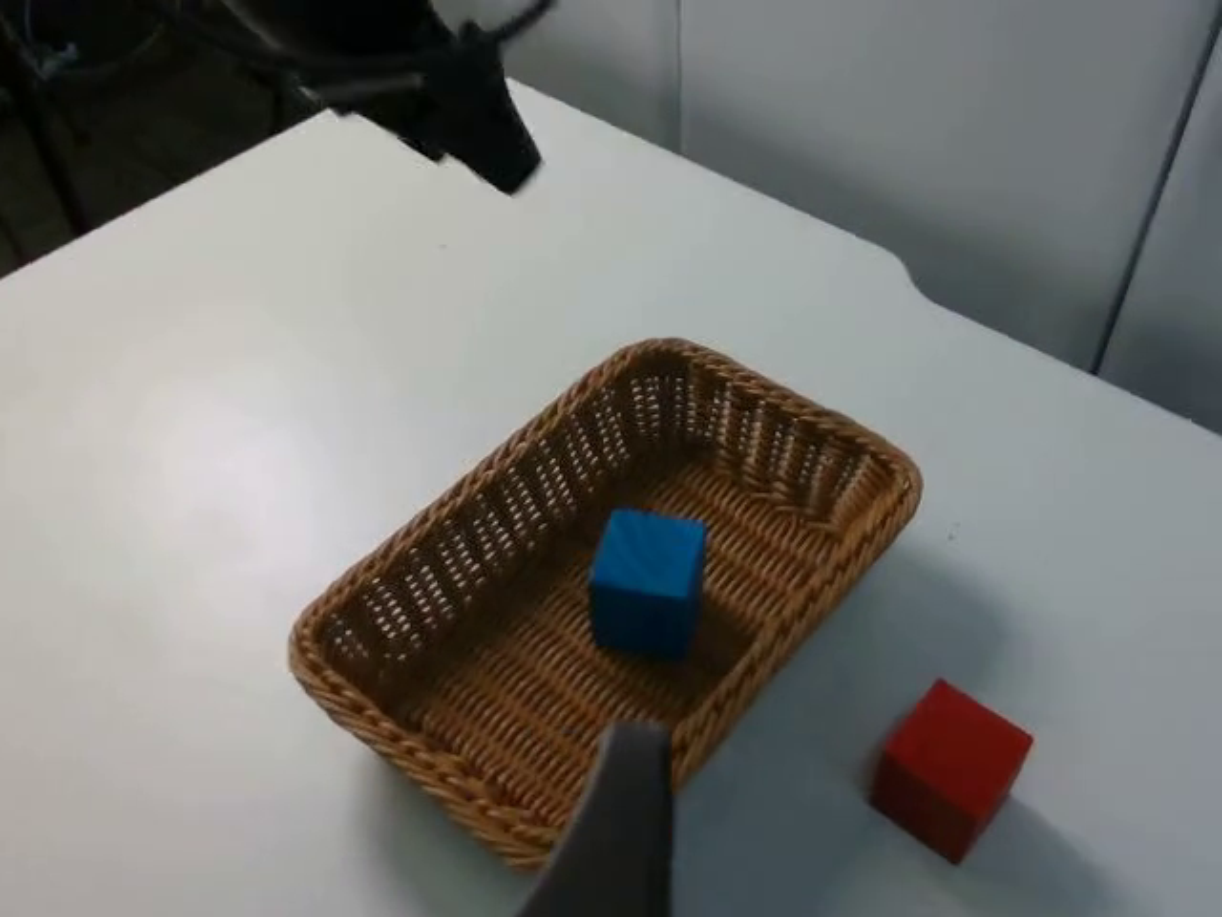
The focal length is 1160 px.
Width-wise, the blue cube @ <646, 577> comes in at 5.4 cm.
